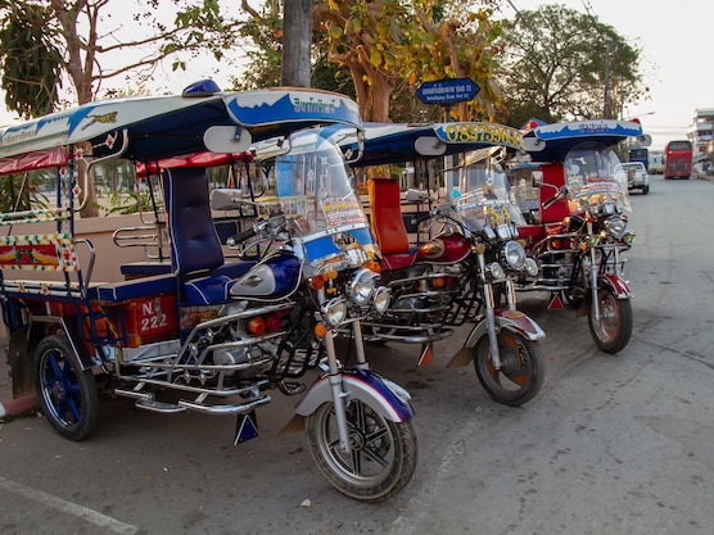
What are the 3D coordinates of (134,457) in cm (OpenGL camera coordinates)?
(-151, -129, -405)

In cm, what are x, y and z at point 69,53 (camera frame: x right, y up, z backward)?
(-408, 305, -848)

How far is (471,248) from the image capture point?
478 centimetres

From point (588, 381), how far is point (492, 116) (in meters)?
5.41

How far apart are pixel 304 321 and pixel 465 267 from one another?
187 centimetres

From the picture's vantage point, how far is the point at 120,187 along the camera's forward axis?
1151 cm

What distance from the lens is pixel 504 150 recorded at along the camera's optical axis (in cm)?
542

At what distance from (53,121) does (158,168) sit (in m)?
1.37

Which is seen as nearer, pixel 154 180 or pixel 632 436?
pixel 632 436

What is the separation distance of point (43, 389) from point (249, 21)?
6809mm

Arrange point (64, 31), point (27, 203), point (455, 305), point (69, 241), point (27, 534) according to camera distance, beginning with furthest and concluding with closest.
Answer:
point (64, 31) → point (27, 203) → point (455, 305) → point (69, 241) → point (27, 534)

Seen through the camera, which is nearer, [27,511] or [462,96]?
[27,511]

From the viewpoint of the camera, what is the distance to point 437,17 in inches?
550

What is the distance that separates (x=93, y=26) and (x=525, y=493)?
28.0ft

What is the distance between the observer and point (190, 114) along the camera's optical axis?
3.95 metres

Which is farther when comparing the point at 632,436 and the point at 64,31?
the point at 64,31

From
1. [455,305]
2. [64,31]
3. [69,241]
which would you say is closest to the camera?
[69,241]

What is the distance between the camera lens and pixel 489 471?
3.62 metres

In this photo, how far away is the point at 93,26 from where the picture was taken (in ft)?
28.3

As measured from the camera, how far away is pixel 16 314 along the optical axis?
188 inches

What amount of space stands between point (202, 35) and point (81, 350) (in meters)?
5.79

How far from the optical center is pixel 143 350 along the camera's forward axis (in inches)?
162

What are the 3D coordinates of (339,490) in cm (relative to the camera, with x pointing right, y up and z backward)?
(-10, -126, -336)
